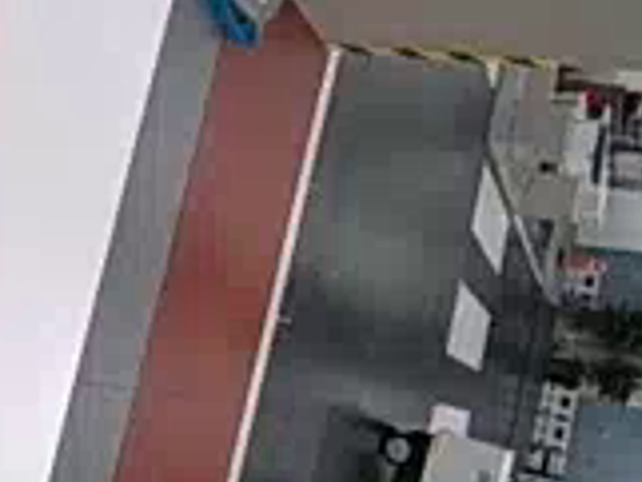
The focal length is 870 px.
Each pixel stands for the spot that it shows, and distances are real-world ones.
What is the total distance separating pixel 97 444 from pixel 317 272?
5.178ft

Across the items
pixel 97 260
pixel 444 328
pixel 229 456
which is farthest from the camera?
pixel 444 328

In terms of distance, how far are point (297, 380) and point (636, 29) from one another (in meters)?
1.80

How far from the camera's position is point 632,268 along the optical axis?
582.08 inches

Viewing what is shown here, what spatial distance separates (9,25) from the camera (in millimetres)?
464

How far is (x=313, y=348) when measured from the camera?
370.9cm

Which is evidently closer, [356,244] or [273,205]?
[273,205]

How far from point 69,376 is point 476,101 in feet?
19.22

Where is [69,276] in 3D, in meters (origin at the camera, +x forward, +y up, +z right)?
(0.552, -0.024, -0.166)

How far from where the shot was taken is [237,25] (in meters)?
2.33

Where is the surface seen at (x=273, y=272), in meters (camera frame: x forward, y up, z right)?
(3.109, -0.114, -0.181)

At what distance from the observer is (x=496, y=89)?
6832 millimetres

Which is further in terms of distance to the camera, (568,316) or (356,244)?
(568,316)

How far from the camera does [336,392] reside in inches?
162.92

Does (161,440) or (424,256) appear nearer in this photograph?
(161,440)

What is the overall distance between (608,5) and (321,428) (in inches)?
89.49

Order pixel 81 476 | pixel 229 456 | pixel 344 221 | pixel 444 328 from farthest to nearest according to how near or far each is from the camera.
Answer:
pixel 444 328 → pixel 344 221 → pixel 229 456 → pixel 81 476

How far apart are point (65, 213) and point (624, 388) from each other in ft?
50.10

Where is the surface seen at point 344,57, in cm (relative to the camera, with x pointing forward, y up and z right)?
(343.1, 71.6, 8.0)

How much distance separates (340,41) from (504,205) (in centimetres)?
542.1

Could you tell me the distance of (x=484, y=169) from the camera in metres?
7.00

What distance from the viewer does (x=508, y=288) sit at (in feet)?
30.93

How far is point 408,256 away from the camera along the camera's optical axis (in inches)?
200.01
